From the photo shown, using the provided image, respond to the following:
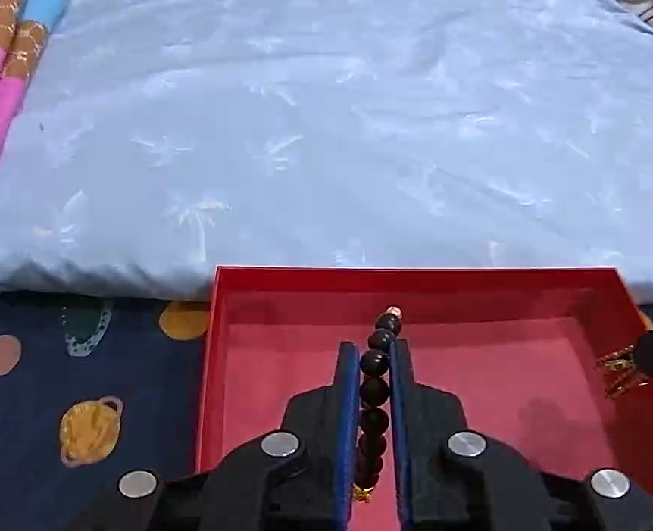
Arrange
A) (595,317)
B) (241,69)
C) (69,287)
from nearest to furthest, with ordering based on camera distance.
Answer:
(69,287), (595,317), (241,69)

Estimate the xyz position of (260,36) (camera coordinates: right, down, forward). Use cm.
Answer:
(-7.2, -23.4, 43.8)

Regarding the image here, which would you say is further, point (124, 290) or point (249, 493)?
point (124, 290)

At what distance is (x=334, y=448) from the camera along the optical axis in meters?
0.078

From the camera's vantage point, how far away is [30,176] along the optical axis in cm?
27.0

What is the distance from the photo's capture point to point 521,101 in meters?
0.414

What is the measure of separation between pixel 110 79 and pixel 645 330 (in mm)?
444

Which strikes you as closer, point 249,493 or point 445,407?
point 249,493

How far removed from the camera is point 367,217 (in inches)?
11.15

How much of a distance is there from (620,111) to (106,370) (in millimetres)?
567

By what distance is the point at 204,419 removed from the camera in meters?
0.182

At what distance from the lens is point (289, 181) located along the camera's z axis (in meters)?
0.296

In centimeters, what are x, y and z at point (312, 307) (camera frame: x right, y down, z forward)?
(-0.8, 2.3, 25.1)

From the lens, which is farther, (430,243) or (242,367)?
(430,243)

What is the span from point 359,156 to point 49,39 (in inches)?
15.29

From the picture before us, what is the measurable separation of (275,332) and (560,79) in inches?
18.19

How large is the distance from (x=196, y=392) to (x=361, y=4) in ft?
1.753

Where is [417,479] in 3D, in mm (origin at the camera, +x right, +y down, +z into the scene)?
(14, 35, 69)

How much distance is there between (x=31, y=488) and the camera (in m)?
0.186

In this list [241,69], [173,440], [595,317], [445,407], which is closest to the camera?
[445,407]

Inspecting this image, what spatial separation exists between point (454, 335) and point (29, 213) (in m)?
0.275

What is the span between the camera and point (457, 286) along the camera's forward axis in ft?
0.821

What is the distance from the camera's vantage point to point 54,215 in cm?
25.3
